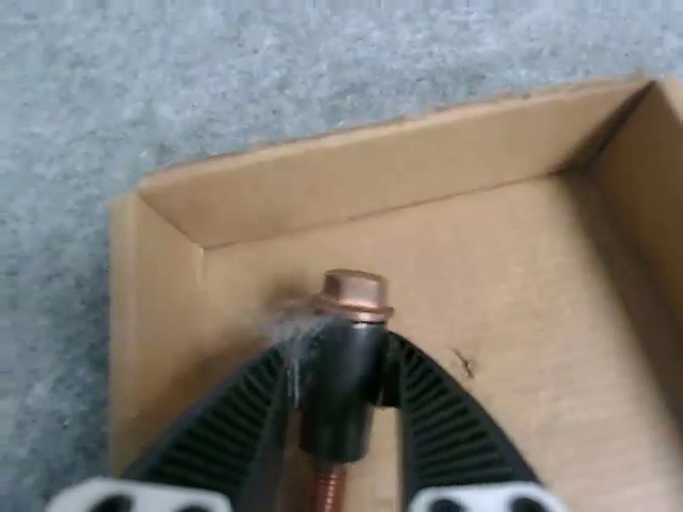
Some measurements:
Find the distance between the cardboard box at (513, 268) and the camera.
A. 154mm
B. 302mm
Answer: A
Which one's further back, the point at (122, 250) or the point at (342, 81)?
A. the point at (122, 250)
B. the point at (342, 81)
Answer: B
Please tell me the depth of the point at (634, 307) as seen from the camera.
A. 146mm
B. 68mm
C. 32mm
Answer: A
What's the depth to the point at (43, 336)?
A. 394mm
B. 97mm
C. 155mm
D. 247mm
Answer: C
What's the distance from my viewpoint to the point at (148, 304)?
A. 81mm
B. 181mm
C. 121mm
D. 270mm
Answer: C
Say the depth of the point at (104, 460).
A. 84mm
B. 31mm
C. 51mm
D. 138mm
Answer: D
Please compute the straight-line distance between the cardboard box at (513, 268) and the point at (342, 81).
A. 99mm
B. 59mm
C. 20mm
D. 35mm
Answer: A
How far away does the point at (307, 463) sit from the point where this was shot?
A. 582mm
B. 277mm
C. 1223mm
D. 132mm
Answer: D
